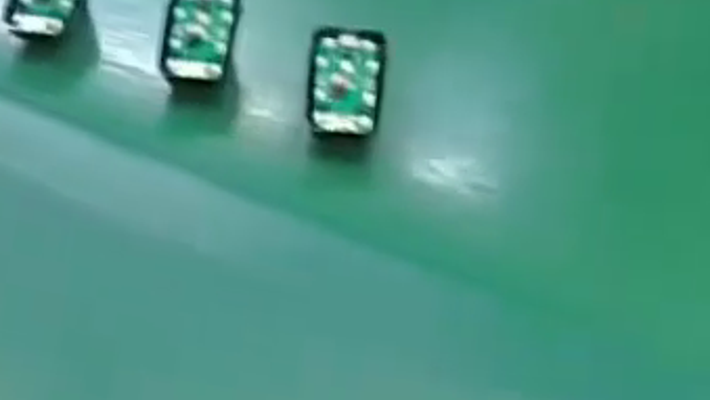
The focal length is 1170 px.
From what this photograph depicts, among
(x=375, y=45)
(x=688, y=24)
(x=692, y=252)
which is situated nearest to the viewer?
(x=375, y=45)

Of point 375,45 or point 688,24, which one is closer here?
point 375,45

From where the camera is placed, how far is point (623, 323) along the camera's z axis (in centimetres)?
116.9

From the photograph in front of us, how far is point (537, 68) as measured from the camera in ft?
3.794

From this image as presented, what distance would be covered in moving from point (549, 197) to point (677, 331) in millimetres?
174

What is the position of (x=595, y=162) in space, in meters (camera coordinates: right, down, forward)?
(0.227, -0.037, 1.153)

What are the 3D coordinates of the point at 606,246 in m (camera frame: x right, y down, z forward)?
(0.240, 0.043, 1.172)

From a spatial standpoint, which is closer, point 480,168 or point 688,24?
point 688,24

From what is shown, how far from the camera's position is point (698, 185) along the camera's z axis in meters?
1.097

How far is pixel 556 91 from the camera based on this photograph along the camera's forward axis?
114.6 centimetres

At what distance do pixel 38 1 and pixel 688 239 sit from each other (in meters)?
0.673

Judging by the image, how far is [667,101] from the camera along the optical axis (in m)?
1.074

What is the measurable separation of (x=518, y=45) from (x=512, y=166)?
0.405ft

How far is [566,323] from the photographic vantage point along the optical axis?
121.3 cm

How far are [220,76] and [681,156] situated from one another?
56.4 centimetres

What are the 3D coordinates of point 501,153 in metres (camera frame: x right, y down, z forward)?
(0.146, -0.048, 1.208)

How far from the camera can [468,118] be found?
1222mm

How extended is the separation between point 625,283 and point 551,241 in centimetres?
8.1

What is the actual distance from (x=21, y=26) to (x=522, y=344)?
28.13 inches

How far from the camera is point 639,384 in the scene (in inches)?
45.88

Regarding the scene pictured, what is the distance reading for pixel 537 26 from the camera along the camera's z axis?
1136mm

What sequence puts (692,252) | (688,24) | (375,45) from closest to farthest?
1. (375,45)
2. (688,24)
3. (692,252)
